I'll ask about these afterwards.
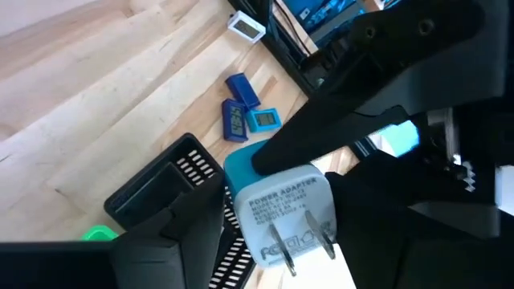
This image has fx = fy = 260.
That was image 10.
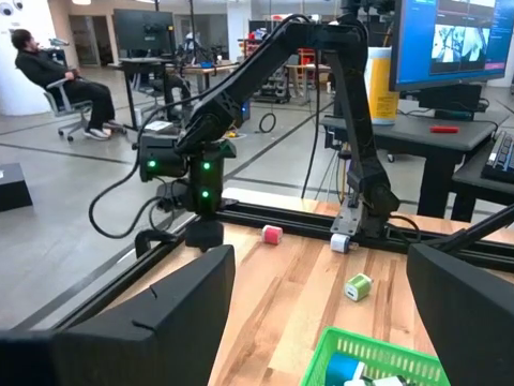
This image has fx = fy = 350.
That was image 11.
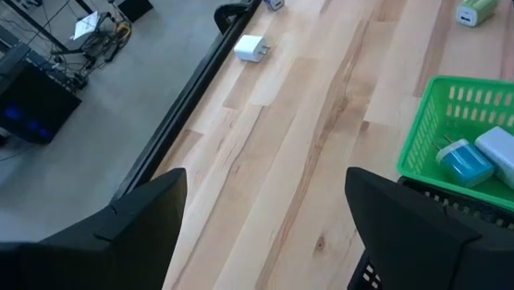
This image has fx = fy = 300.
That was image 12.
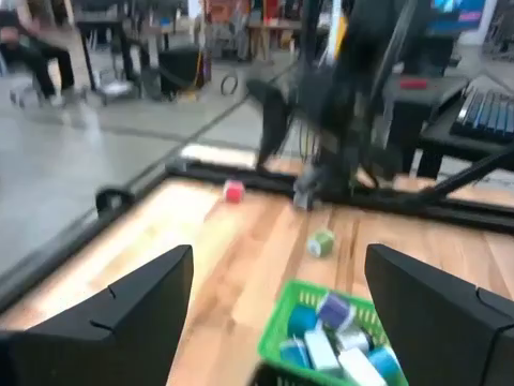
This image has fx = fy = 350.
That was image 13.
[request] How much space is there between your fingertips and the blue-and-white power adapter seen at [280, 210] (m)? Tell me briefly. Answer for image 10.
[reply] Around 0.025 m, I'd say.
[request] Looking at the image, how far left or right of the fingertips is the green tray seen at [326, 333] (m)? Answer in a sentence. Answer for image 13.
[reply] That's 0.075 m to the right.
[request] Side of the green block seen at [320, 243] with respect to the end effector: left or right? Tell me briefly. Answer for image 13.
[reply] Should be right.
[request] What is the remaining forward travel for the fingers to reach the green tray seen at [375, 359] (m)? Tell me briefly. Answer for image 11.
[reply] Roughly 0.219 m ahead of the tips.
